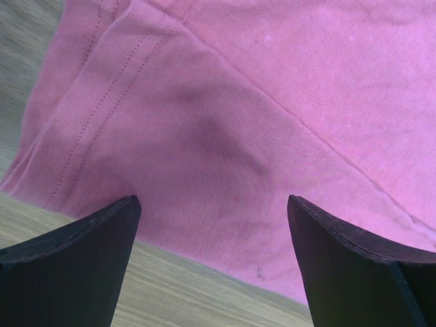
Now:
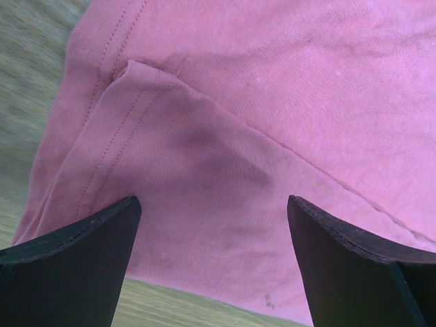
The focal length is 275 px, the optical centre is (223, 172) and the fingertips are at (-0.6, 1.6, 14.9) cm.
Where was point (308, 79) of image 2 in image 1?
[319, 42]
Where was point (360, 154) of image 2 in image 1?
[366, 129]
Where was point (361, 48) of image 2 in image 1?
[378, 12]
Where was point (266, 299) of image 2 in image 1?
[258, 271]
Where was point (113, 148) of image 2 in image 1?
[111, 95]
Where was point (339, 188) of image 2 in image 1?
[341, 162]
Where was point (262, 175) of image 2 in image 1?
[264, 141]
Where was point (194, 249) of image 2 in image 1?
[188, 213]
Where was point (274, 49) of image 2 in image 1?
[287, 4]
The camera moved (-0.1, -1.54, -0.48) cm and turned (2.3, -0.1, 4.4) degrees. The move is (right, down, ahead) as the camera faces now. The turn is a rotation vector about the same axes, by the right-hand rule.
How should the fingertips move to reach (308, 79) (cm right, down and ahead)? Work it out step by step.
Match in image 1: (319, 42)
Lens distortion: small
Corrected for the turn = (319, 42) rotated by (-2.3, 0.1, -4.4) degrees = (308, 48)
Disparity in y = 48 - 79 = -31 px
Pixels from centre = 48 - 172 = -124 px
Depth = (focal length * move down - pixels from centre * move ahead) / disparity = (275 * (-1.54) - (-124) * (-0.48)) / (-31) = (-423.5 - 59.52) / (-31) = -483.02 / (-31) = 15.6 cm
Right of the camera = (x - centre x) * depth / focal length = (308 - 223) * 15.6 / 275 = 4.8 cm
Down from the camera = (y - centre y) * depth / focal length = (79 - 172) * 15.6 / 275 = -5.3 cm
From the fingertips = (right, down, depth) - fingertips = (4.8, -5.3, 15.6) - (-0.6, 1.6, 14.9) = (5.4, -6.9, 0.7) cm
Is that point where the fingertips would close? no
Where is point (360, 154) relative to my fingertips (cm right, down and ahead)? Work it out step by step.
Match in image 1: (366, 129)
Lens distortion: small
Corrected for the turn = (366, 129) rotated by (-2.3, 0.1, -4.4) degrees = (362, 129)
Disparity in y = 129 - 154 = -25 px
Pixels from centre = 129 - 172 = -43 px
Depth = (focal length * move down - pixels from centre * move ahead) / disparity = (275 * (-1.54) - (-43) * (-0.48)) / (-25) = (-423.5 - 20.64) / (-25) = -444.14 / (-25) = 17.8 cm
Right of the camera = (x - centre x) * depth / focal length = (360 - 223) * 17.8 / 275 = 8.9 cm
Down from the camera = (y - centre y) * depth / focal length = (154 - 172) * 17.8 / 275 = -1.2 cm
From the fingertips = (right, down, depth) - fingertips = (8.9, -1.2, 17.8) - (-0.6, 1.6, 14.9) = (9.5, -2.8, 2.9) cm
Is that point where the fingertips would close? no
